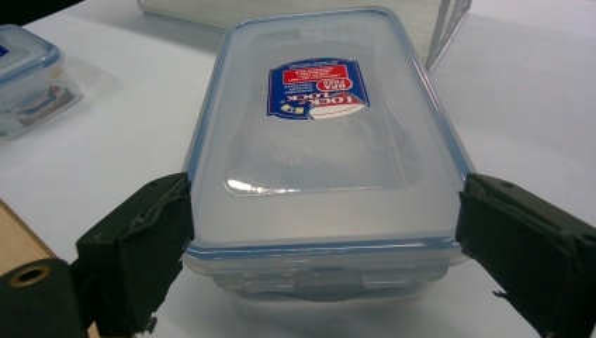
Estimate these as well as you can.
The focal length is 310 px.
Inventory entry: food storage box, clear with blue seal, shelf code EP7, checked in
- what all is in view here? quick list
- Clear lidded plastic boxes, black gripper fingers, wooden edge
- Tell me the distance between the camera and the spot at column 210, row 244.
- 0.118 m
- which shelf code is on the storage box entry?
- EP7
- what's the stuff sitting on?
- A white tabletop
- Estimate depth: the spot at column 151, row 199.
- 0.077 m
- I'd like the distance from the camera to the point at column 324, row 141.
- 0.146 m
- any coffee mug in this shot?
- No, no mug in view
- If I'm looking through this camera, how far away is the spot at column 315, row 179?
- 0.133 m
